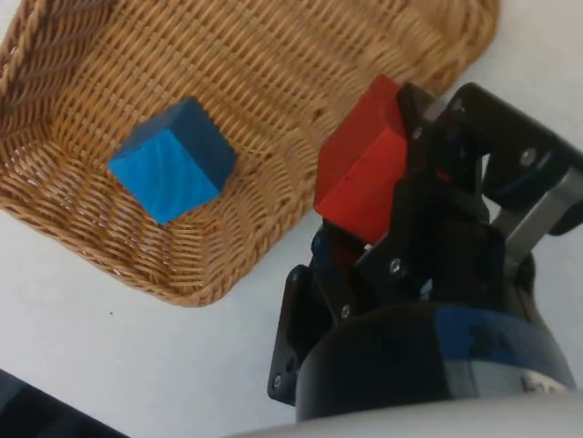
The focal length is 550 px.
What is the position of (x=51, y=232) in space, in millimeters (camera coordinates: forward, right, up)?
(369, -160, -2)

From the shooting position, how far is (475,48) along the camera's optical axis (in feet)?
0.864

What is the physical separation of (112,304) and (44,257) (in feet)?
0.226

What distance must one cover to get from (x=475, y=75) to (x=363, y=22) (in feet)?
0.247

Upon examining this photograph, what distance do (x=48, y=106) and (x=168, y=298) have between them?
0.150 m

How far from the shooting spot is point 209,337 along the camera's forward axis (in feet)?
1.635

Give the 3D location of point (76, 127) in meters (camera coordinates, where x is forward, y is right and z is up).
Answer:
(0.374, -0.145, 0.068)

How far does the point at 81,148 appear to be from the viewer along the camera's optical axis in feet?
1.255

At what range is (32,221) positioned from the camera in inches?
14.37

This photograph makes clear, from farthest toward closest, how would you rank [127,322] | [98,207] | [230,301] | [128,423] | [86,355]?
1. [128,423]
2. [86,355]
3. [127,322]
4. [230,301]
5. [98,207]

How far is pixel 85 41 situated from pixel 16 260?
0.752ft

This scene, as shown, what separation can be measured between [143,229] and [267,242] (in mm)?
105

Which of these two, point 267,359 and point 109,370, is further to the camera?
point 109,370

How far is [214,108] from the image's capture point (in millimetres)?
353

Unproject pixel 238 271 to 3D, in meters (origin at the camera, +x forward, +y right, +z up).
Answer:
(0.369, -0.037, -0.028)

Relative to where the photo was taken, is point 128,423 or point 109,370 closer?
point 109,370

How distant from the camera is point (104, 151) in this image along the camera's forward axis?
382 millimetres

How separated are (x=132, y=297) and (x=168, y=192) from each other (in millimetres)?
186

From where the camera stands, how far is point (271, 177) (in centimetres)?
35.5

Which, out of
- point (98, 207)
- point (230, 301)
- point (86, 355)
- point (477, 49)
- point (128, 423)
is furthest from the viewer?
point (128, 423)

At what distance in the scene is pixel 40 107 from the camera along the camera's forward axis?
0.359 metres

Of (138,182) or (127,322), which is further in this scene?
(127,322)

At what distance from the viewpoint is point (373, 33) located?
1.027ft
